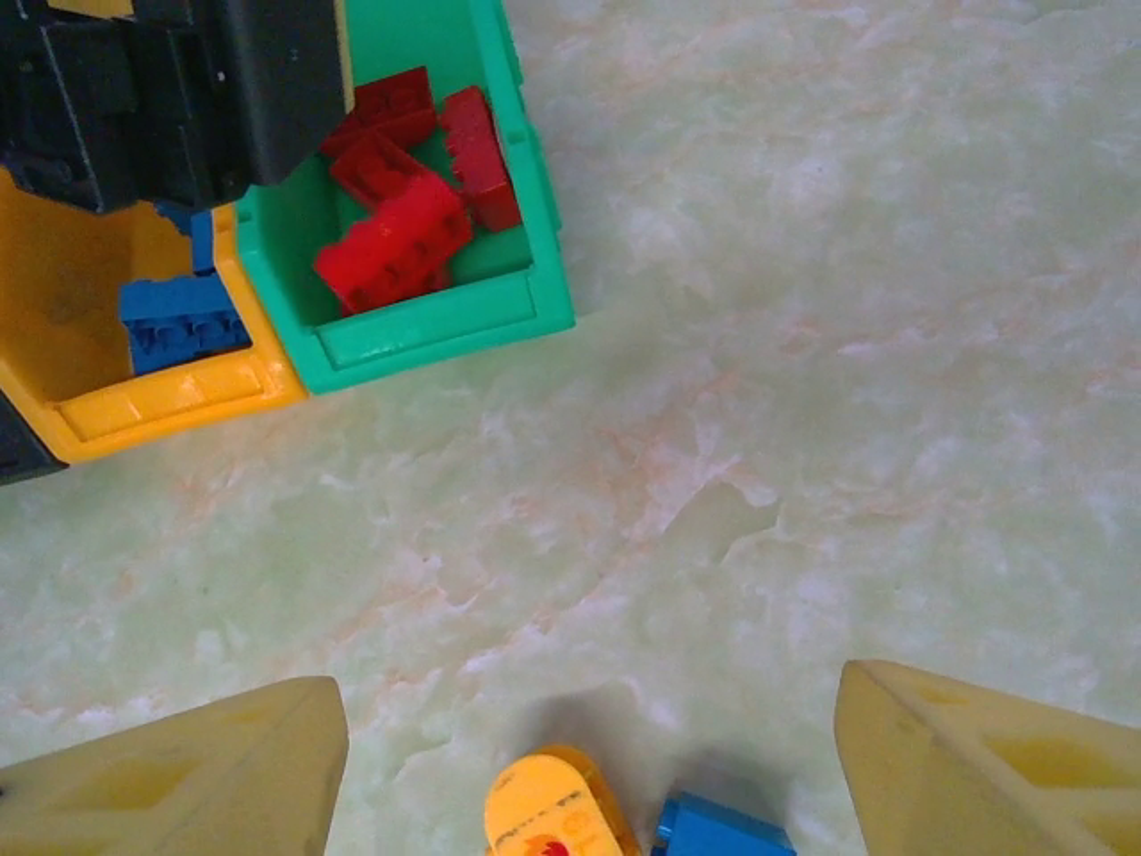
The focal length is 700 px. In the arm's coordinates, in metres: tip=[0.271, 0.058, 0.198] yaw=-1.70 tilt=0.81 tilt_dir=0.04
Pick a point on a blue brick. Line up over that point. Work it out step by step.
Blue brick: pixel (722, 830)
Where the gripper would land: (678, 692)
Gap right in the image: about 0.013 m
Gap up in the image: about -0.042 m
Image right, in the arm's axes = (cos(yaw), sin(yaw)) = (cos(-1.70), sin(-1.70)) = (-0.129, -0.992)
Image up, in the arm's axes = (-sin(yaw), cos(yaw)) = (0.992, -0.129)
Move = gap right * image right + gap up * image up = 0.013 * (-0.129, -0.992) + (-0.042) * (0.992, -0.129) = (-0.043, -0.007) m
New position = tip + move = (0.271, 0.058) + (-0.043, -0.007) = (0.228, 0.051) m
Length of the move = sqrt((-0.043)^2 + (-0.007)^2) = 0.044 m
Lined up before moving (within 0.02 m)? 0.044 >= 0.02, so no
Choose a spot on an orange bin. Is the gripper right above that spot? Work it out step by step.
Orange bin: pixel (163, 402)
Where the gripper would land: (678, 692)
Gap right in the image: about -0.212 m
Gap up in the image: about 0.123 m
Image right, in the arm's axes = (cos(yaw), sin(yaw)) = (cos(-1.70), sin(-1.70)) = (-0.129, -0.992)
Image up, in the arm's axes = (-sin(yaw), cos(yaw)) = (0.992, -0.129)
Move = gap right * image right + gap up * image up = -0.212 * (-0.129, -0.992) + 0.123 * (0.992, -0.129) = (0.149, 0.194) m
New position = tip + move = (0.271, 0.058) + (0.149, 0.194) = (0.420, 0.252) m
Length of the move = sqrt(0.149^2 + 0.194^2) = 0.245 m
Lined up (within 0.02 m)? 0.245 >= 0.02, so no
